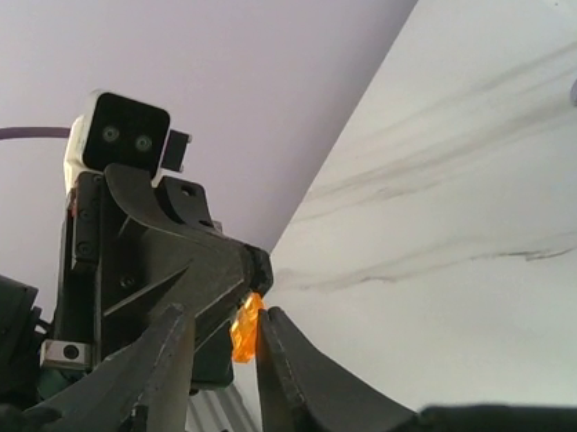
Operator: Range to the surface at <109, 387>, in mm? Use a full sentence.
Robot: The camera is separated from the surface at <109, 387> by 83 millimeters.
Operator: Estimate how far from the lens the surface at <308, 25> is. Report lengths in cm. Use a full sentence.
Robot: Relative to the camera, the surface at <308, 25> sits at a depth of 71.7 centimeters.
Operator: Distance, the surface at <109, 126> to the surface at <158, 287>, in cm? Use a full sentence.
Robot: The estimated distance from the surface at <158, 287> to the surface at <109, 126> is 11.7 centimeters.
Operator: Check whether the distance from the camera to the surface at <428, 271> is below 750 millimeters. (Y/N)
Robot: Y
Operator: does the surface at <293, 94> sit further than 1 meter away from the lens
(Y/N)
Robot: N
